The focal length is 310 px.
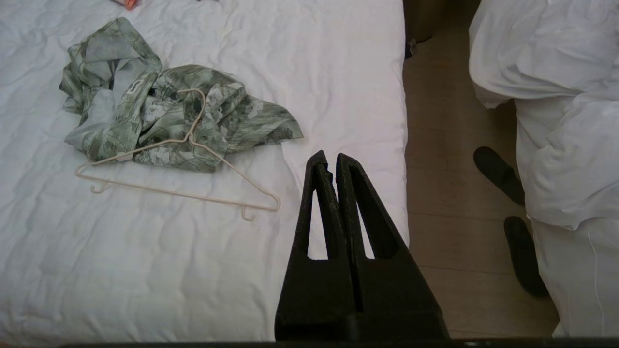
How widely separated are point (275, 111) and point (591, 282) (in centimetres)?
76.8

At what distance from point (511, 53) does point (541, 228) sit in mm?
541

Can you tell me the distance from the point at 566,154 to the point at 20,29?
1.358 meters

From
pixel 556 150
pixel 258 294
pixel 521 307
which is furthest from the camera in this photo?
pixel 521 307

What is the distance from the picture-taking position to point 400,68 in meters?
0.776

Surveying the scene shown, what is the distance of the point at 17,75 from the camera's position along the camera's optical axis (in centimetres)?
72.6

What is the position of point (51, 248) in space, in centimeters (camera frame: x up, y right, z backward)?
(-13.1, -46.0, -54.7)

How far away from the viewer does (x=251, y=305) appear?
509 mm

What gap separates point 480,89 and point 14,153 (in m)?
1.297

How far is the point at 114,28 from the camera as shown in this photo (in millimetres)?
653

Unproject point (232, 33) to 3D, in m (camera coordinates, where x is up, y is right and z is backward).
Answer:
(0.367, -0.200, -0.798)

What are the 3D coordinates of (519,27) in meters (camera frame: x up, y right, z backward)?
(0.456, 0.646, -0.945)

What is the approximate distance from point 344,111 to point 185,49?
17.06 inches

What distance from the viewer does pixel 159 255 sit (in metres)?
0.544

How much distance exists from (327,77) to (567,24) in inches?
27.91

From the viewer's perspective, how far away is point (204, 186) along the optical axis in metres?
0.601

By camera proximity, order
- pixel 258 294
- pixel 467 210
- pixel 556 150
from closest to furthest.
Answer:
pixel 258 294 → pixel 556 150 → pixel 467 210

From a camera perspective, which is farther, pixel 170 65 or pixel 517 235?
pixel 517 235

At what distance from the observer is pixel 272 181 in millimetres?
601

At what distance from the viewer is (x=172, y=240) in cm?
55.5

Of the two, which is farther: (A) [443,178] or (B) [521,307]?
(A) [443,178]

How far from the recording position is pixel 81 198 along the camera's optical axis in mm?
591

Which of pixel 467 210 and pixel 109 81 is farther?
pixel 467 210
